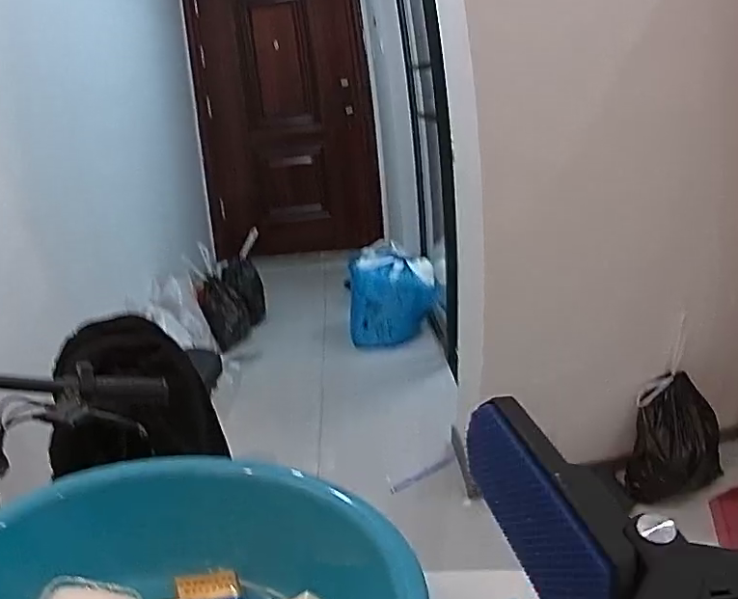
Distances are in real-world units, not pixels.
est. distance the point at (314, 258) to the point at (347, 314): 1.08 meters.
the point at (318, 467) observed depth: 1.88 meters.
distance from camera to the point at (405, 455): 1.92 meters.
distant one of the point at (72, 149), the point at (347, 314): The point at (347, 314).
